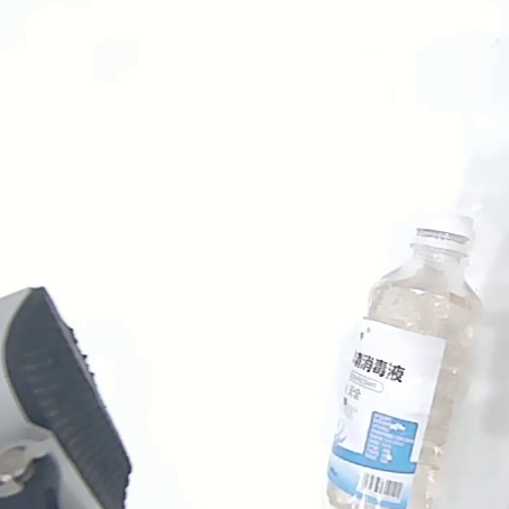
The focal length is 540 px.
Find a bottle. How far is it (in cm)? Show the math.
Pixel: (407, 381)
Edge pixels: (350, 366), (463, 393)
Size in the image = √((463 − 350)² + (393 − 366)²) = 116 px
Real size ≈ 6.2 cm
Depth = focal length × real size ÷ size in the image = 540 × 6.2 ÷ 116 = 28.9 cm
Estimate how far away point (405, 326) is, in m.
0.270
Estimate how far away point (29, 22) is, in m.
0.355
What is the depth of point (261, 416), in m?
0.346
